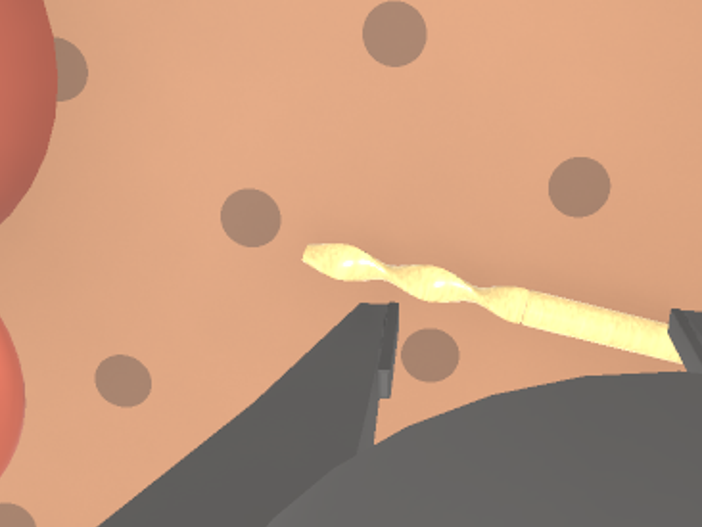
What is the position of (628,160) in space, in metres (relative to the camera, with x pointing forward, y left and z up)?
(0.160, -0.054, 0.020)

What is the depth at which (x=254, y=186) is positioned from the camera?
171 millimetres

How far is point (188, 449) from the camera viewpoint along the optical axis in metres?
0.19

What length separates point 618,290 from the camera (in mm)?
168

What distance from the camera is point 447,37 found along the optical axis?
0.16 m

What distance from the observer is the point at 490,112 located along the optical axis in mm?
161

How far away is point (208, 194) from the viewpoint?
0.565 ft

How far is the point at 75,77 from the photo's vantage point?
0.553 ft

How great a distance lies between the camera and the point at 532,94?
6.25 inches

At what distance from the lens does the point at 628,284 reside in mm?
168
